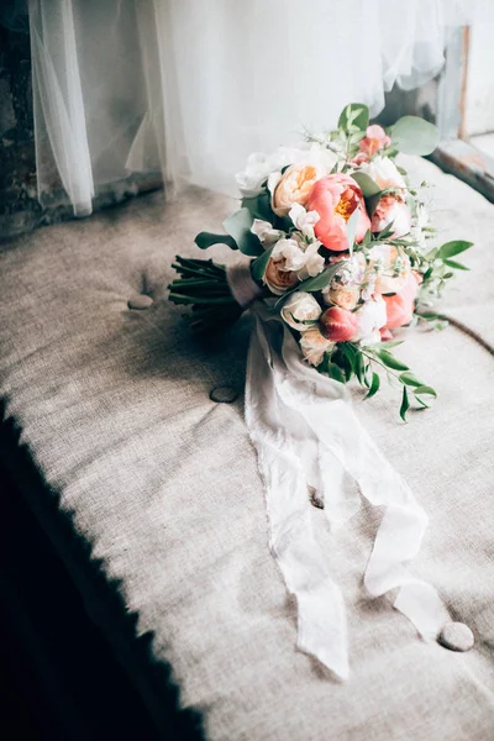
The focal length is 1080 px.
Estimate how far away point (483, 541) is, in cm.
107.8
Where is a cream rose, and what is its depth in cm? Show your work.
Pixel: (293, 187)
Edges: (272, 205), (315, 166)
Apparent size = √((315 − 272)² + (205 − 166)²) = 58 px
True size ≈ 6.5 cm
Distance from the camera = focal length × true size / apparent size = 1080 × 6.5 / 58 = 121.0 cm
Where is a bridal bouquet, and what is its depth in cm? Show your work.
Pixel: (342, 331)
Edges: (342, 114), (342, 677)
Apparent size = 677 − 114 = 563 px
True size ≈ 62.5 cm
Distance from the camera = focal length × true size / apparent size = 1080 × 62.5 / 563 = 119.9 cm
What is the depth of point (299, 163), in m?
1.211
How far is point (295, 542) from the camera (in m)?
1.072
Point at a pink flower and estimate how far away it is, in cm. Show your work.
Pixel: (337, 210)
Edges: (334, 174), (341, 251)
Apparent size = √((341 − 334)² + (251 − 174)²) = 77 px
True size ≈ 8.4 cm
Distance from the camera = focal length × true size / apparent size = 1080 × 8.4 / 77 = 117.8 cm
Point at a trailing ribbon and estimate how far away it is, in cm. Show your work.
Pixel: (322, 462)
Edges: (230, 273), (345, 677)
Apparent size = √((345 − 230)² + (677 − 273)²) = 420 px
True size ≈ 44.1 cm
Distance from the camera = focal length × true size / apparent size = 1080 × 44.1 / 420 = 113.4 cm
